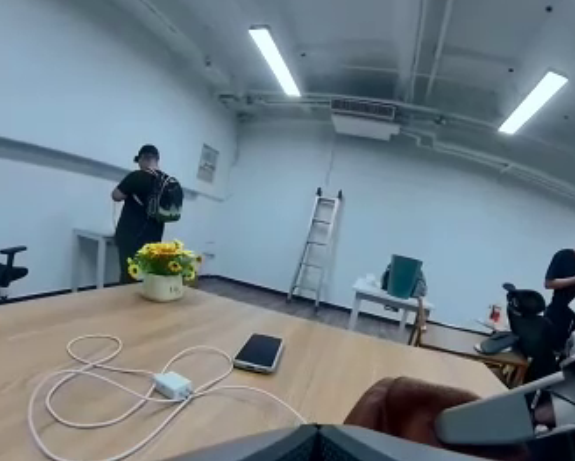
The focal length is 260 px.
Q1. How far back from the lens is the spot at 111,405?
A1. roughly 26.1 centimetres

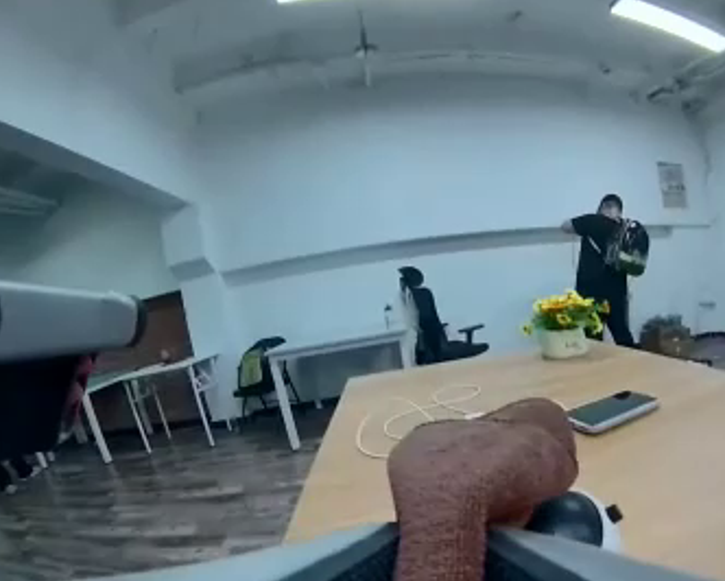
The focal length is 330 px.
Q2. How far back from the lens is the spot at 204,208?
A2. roughly 311.6 centimetres

